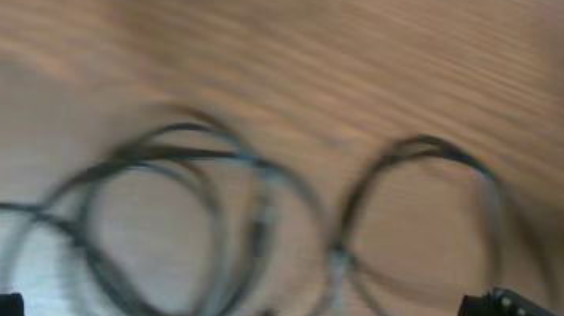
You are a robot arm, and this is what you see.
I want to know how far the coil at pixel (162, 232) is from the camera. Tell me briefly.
Around 0.34 m.

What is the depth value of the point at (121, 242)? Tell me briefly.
Depth: 0.33 m.

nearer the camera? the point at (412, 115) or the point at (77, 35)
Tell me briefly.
Looks like the point at (77, 35).

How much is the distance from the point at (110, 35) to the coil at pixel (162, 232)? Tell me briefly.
Around 0.13 m, point to point.

